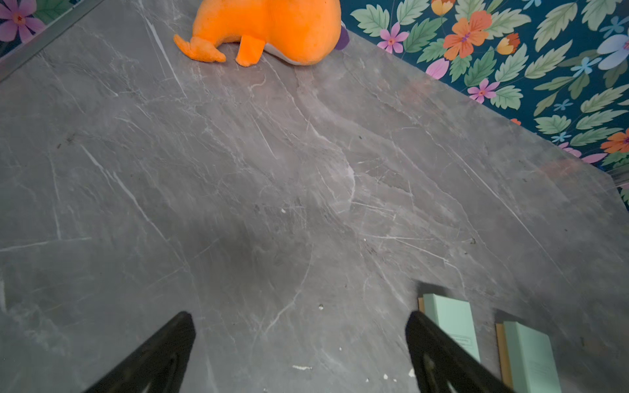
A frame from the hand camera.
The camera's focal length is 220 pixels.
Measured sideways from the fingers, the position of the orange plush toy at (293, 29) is 1.3 centimeters left.
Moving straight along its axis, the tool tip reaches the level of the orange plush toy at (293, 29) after 28.9 centimeters.
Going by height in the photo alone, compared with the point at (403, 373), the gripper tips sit higher.
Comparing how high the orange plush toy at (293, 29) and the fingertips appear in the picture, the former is higher.
